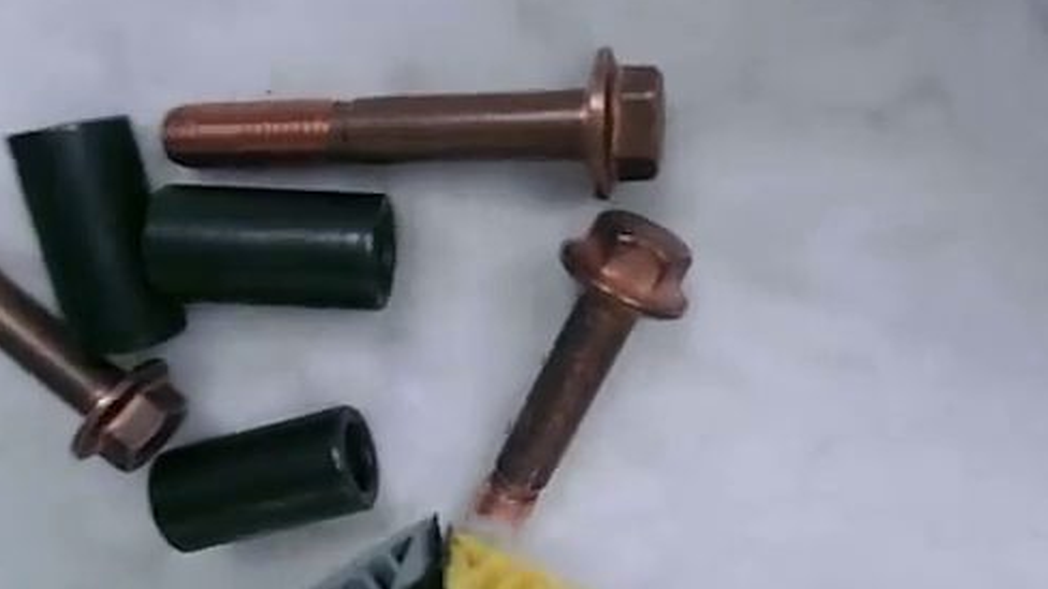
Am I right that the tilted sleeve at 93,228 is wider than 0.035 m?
No.
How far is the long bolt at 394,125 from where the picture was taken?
Approximately 0.134 m.
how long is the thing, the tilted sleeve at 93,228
Approximately 0.033 m.
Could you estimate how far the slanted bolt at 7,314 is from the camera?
Approximately 0.151 m.
